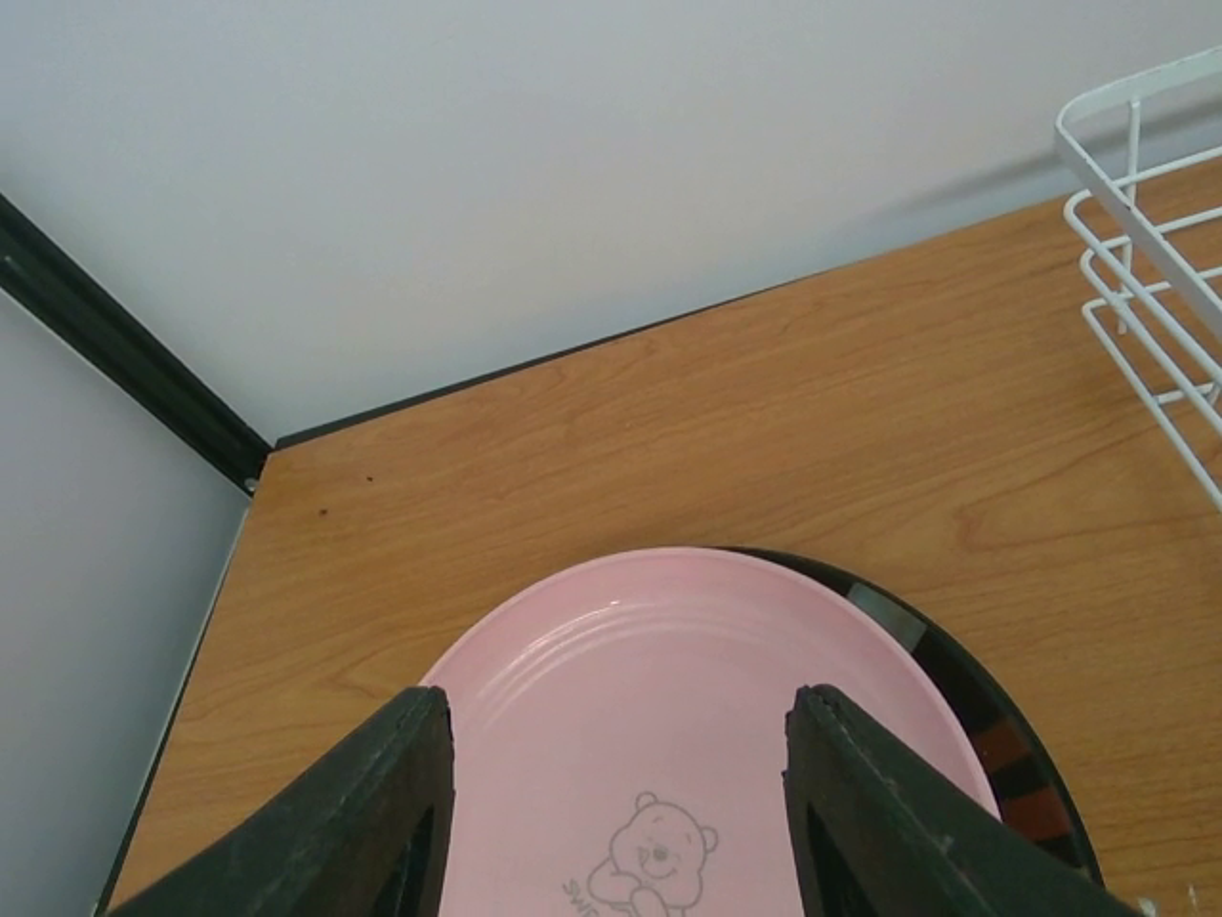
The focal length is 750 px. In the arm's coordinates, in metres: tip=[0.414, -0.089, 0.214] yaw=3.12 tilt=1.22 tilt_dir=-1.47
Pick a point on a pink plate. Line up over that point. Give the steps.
Pink plate: at (621, 696)
Going straight down, the gripper lands: below the picture
Error right in the picture ≈ -0.050 m
Error up in the picture ≈ 0.085 m
Picture right, in the arm's axes = (cos(yaw), sin(yaw)) = (cos(3.12), sin(3.12)) = (-1.000, 0.022)
Picture up, in the arm's axes = (-sin(yaw), cos(yaw)) = (-0.022, -1.000)
Move = error right × picture right + error up × picture up = -0.050 × (-1.000, 0.022) + 0.085 × (-0.022, -1.000) = (0.048, -0.086) m
Target = tip + move = (0.414, -0.089) + (0.048, -0.086) = (0.462, -0.175) m
Distance to move = √(0.048² + (-0.086)²) = 0.098 m
Already lined up (within 0.02 m)? 0.098 ≥ 0.02, so no
